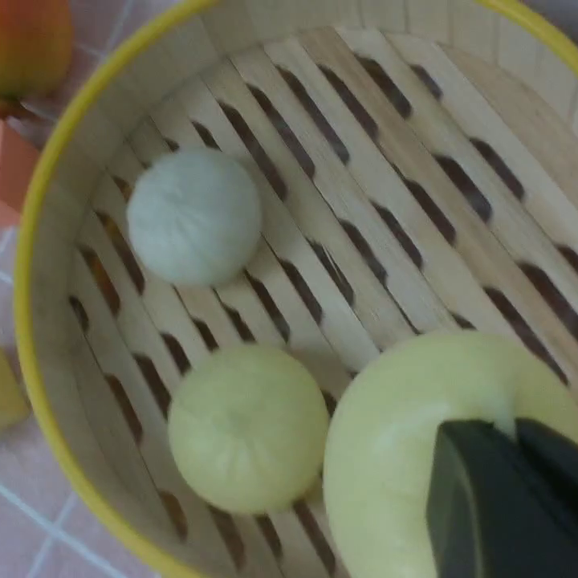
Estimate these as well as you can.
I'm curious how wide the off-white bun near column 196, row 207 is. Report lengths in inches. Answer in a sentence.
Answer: The width of the off-white bun near column 196, row 207 is 2.1 in.
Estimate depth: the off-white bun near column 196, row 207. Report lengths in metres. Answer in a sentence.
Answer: The off-white bun near column 196, row 207 sits 0.282 m from the camera.
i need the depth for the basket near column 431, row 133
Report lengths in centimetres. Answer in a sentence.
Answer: In camera coordinates, the basket near column 431, row 133 has a depth of 28.9 cm.
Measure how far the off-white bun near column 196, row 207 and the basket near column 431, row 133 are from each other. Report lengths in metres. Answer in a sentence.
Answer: The estimated distance from the basket near column 431, row 133 to the off-white bun near column 196, row 207 is 0.098 m.
